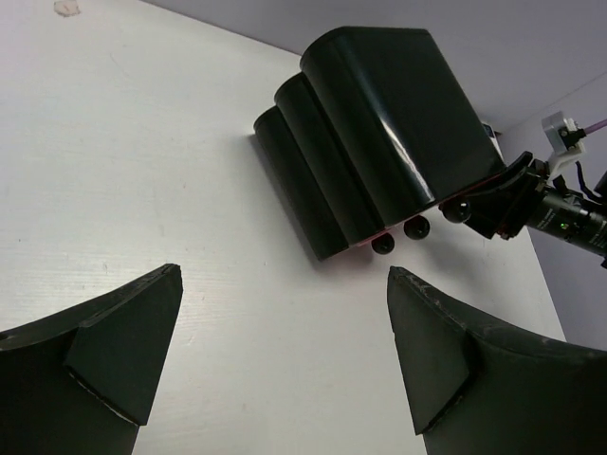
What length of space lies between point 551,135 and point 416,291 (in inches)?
16.53

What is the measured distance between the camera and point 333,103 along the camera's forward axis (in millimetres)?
366

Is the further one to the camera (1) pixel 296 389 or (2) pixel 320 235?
(2) pixel 320 235

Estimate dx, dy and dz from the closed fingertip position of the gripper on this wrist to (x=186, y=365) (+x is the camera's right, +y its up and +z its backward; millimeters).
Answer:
(-99, -110, -201)

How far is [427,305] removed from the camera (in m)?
0.102

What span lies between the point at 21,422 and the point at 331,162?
1.202 feet

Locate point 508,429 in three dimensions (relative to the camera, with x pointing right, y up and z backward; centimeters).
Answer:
(3.8, -3.5, -6.6)

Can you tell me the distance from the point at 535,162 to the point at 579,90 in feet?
1.535

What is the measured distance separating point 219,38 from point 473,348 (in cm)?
55.0

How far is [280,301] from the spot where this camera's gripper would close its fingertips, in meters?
0.281

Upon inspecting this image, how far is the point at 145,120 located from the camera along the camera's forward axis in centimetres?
41.7

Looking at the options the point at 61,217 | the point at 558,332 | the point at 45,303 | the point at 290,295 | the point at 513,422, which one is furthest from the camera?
the point at 558,332

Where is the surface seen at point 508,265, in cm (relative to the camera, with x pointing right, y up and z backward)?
(38.9, -6.4, -67.6)

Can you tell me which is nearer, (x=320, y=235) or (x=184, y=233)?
(x=184, y=233)

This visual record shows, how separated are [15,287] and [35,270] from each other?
0.019 m

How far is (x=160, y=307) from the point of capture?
127mm

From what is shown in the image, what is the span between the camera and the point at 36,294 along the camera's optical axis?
1.023 feet

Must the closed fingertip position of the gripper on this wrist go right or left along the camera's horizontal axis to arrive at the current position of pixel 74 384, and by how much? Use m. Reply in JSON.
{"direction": "left", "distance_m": 0.042}

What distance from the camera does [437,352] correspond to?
0.095m

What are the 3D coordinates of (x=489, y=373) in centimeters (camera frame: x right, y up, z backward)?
(3.6, -2.6, -6.9)

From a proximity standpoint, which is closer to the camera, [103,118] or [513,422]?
[513,422]

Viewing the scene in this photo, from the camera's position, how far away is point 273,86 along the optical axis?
1.763 ft

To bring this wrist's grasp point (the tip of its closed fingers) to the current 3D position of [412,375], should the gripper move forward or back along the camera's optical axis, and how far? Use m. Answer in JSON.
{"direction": "back", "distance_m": 0.033}

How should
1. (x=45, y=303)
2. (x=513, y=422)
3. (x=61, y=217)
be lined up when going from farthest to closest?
(x=61, y=217) → (x=45, y=303) → (x=513, y=422)

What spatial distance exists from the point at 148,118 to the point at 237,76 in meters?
0.151

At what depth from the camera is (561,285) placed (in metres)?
0.750

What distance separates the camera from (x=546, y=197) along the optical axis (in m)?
0.439
